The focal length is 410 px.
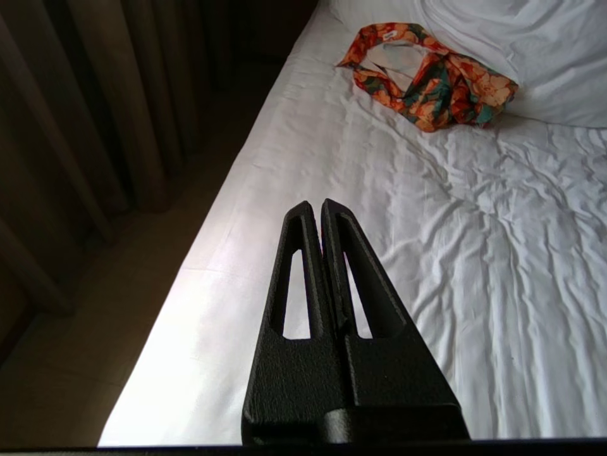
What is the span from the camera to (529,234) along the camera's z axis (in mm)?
830

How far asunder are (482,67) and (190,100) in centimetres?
103.4

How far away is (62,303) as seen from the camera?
1120 mm

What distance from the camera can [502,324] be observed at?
69.9 centimetres

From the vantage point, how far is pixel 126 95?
40.56 inches

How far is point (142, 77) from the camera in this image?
1.154m

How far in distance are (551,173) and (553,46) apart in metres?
0.301

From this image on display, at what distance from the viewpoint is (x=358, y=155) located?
3.106ft

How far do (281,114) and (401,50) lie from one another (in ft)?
1.215

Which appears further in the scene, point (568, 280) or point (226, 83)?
point (226, 83)

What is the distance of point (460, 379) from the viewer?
630 mm

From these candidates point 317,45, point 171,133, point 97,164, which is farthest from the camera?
point 171,133

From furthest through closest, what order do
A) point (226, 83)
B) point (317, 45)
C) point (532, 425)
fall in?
point (226, 83)
point (317, 45)
point (532, 425)

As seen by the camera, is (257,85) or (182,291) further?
(257,85)

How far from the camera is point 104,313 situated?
120.4 centimetres

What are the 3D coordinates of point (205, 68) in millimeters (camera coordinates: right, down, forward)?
(-450, -728, 1832)

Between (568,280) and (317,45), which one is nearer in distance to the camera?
(568,280)

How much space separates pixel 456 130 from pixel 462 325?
0.542 meters

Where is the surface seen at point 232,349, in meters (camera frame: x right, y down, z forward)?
(-0.112, 0.189, 0.628)

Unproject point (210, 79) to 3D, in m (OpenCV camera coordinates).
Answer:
(-0.446, -0.706, 1.913)

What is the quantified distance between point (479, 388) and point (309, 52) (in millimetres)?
1012

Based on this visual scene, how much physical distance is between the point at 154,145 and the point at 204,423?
0.919 meters

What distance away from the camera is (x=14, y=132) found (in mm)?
759
